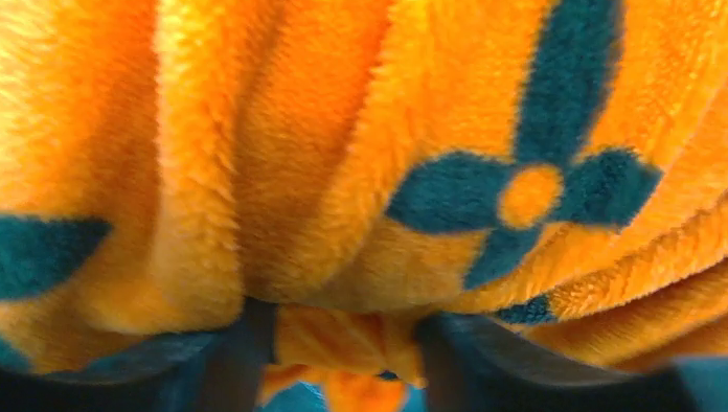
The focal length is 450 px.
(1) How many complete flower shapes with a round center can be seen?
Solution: There is one complete flower shape.
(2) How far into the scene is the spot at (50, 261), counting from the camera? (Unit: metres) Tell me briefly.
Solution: Around 0.080m.
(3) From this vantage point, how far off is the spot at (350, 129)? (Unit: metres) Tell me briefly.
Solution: It's about 0.077m away.
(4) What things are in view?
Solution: Patterned plush fabric and dark gripper fingers
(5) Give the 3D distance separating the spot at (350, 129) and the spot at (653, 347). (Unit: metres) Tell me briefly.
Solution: approx 0.094m
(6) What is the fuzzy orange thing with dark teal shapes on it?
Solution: It is a piece of soft, plush fabric, possibly a blanket or a cover.
